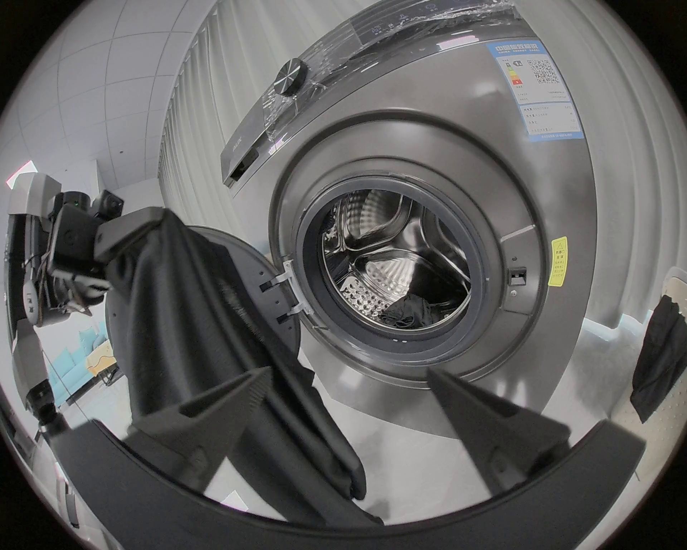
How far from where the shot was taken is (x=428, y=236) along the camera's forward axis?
46.4 centimetres

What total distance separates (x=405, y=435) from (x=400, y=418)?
65mm

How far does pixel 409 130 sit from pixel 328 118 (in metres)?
0.104

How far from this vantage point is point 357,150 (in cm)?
20.6

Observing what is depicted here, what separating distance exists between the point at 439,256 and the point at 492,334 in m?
0.306

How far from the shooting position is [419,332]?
1.147 ft

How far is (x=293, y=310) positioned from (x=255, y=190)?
0.263 meters

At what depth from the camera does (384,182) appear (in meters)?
0.202

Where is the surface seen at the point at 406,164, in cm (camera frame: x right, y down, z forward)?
(7.1, -12.4, 18.6)

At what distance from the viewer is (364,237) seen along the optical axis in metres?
0.590

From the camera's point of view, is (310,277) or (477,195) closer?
(477,195)

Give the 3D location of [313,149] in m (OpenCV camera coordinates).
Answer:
(-0.043, -0.181, 0.235)

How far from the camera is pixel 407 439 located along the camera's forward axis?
0.389m

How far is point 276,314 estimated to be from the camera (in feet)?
1.212

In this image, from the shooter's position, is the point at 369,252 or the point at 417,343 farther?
the point at 369,252

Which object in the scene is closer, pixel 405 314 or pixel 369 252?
pixel 405 314

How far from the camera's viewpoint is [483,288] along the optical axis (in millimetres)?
190
